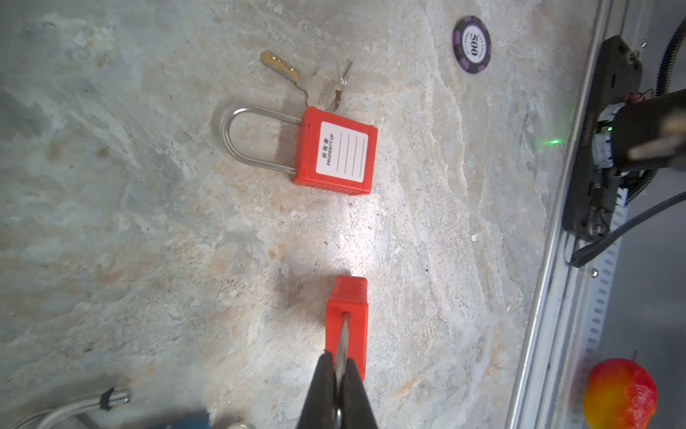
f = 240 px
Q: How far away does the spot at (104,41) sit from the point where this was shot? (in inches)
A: 4.5 inches
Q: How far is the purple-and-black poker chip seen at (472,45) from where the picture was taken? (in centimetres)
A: 19.4 centimetres
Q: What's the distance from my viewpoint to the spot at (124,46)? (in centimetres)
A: 11.6 centimetres
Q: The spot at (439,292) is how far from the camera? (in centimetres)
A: 19.9 centimetres
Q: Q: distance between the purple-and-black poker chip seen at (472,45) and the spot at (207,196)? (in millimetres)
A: 228 millimetres
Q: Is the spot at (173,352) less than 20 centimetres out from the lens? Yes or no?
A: Yes
